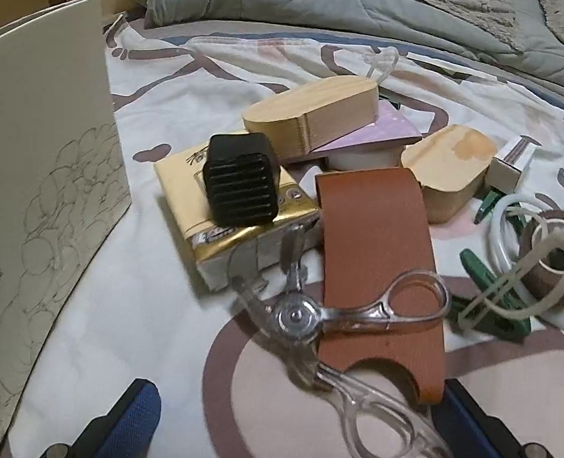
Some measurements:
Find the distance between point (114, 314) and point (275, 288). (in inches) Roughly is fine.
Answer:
3 inches
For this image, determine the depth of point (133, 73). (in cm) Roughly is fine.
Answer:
28 centimeters
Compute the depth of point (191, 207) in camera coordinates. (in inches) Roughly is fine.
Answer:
5 inches
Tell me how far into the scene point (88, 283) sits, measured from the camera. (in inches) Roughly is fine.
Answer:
5 inches
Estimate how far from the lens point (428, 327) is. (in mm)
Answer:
98 millimeters
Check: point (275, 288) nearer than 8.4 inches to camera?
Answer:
yes
